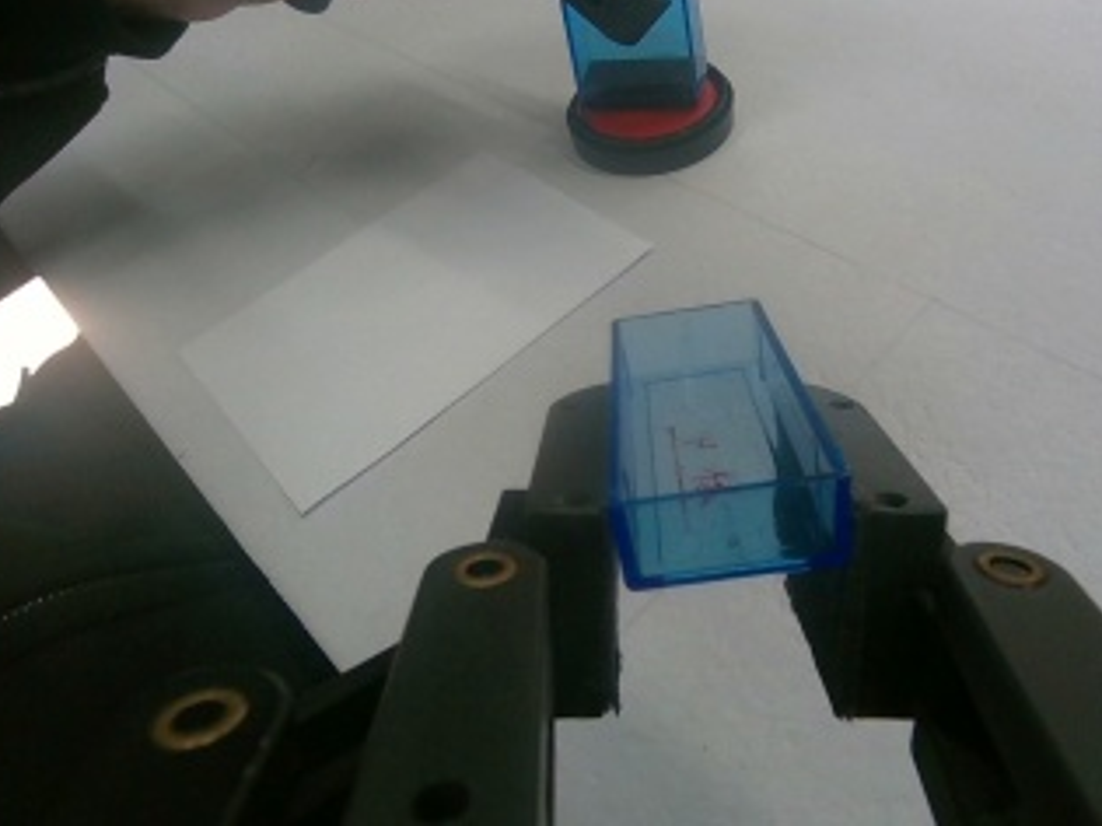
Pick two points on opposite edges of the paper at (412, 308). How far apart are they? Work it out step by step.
True size ~ 14.6 cm
Endpoints: (242, 432), (565, 198)
Size in the image = sqrt((565 - 242)**2 + (432 - 198)**2) = 399 px
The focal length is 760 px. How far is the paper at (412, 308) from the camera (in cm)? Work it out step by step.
Depth = focal length * true size / size in the image = 760 * 14.6 / 399 = 27.8 cm
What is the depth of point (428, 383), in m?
0.25
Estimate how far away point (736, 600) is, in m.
0.19
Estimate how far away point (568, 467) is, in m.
0.09
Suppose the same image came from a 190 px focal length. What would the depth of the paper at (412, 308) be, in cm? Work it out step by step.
Depth = focal length * true size / size in the image = 190 * 14.6 / 399 = 7.0 cm
